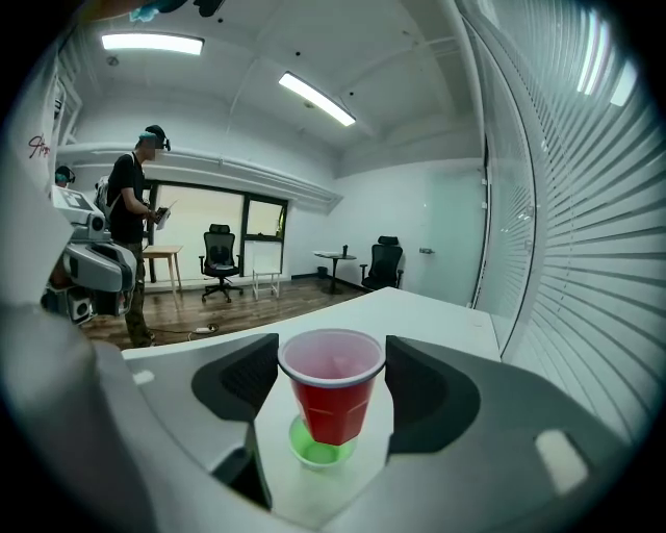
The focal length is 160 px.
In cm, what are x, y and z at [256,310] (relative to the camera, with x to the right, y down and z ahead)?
(-108.6, 71.2, 205.9)

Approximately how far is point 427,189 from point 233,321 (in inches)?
137.43

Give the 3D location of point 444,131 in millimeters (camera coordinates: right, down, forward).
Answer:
(1971, -2274, 1948)

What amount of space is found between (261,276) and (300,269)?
973 mm

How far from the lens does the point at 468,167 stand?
5.817 feet

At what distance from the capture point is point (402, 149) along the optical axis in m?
2.577

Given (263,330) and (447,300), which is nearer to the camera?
(263,330)

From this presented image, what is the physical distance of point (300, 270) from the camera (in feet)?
12.900

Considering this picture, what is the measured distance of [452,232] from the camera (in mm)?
2063

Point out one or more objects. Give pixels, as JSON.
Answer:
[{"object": "person", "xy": [133, 223]}, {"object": "green cup", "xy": [315, 452]}]

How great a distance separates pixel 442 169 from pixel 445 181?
9.40 inches

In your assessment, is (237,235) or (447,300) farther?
(237,235)

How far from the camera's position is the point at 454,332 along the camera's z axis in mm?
468

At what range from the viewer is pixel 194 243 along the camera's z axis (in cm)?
243.5

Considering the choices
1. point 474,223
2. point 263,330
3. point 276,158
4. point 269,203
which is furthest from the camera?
point 269,203

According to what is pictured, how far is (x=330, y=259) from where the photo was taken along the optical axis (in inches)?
163.40

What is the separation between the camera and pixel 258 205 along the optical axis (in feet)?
10.506

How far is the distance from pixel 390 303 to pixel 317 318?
15.33 inches
